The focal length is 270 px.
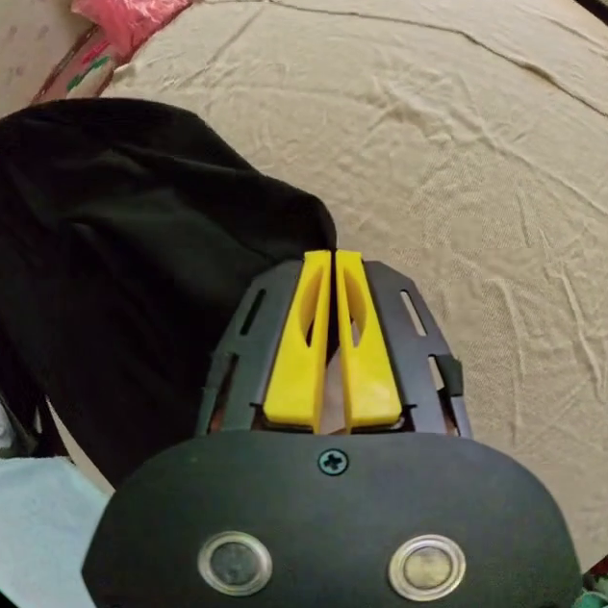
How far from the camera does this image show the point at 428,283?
0.670ft

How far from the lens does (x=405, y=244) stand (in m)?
0.210

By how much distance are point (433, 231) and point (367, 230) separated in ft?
0.187

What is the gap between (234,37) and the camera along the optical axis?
11.20 inches

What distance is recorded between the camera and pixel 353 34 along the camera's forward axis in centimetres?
23.6

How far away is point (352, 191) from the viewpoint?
22.4 centimetres

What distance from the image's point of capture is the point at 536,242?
180 millimetres

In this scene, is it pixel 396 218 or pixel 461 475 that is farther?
pixel 396 218

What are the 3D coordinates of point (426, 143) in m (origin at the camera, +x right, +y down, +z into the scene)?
(0.117, -0.151, 0.209)

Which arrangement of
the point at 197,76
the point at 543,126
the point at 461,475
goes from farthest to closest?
the point at 197,76
the point at 543,126
the point at 461,475

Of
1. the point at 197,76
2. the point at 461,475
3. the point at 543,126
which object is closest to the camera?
the point at 461,475

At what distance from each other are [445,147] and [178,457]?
28.7 centimetres

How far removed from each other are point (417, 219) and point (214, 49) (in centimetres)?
42.1

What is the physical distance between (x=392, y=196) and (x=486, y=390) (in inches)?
7.30

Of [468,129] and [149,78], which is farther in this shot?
[149,78]

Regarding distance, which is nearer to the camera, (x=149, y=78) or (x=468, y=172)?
(x=468, y=172)

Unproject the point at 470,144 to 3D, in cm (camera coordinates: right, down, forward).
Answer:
(16.3, -15.0, 19.8)

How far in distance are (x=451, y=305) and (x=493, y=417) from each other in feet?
0.342

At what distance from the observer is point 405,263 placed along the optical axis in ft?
0.688

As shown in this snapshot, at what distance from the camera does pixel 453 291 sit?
199mm

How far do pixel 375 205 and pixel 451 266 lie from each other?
8.5 centimetres

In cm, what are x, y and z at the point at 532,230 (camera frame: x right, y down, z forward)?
(20.7, -5.8, 18.1)

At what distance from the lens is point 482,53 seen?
0.192 m
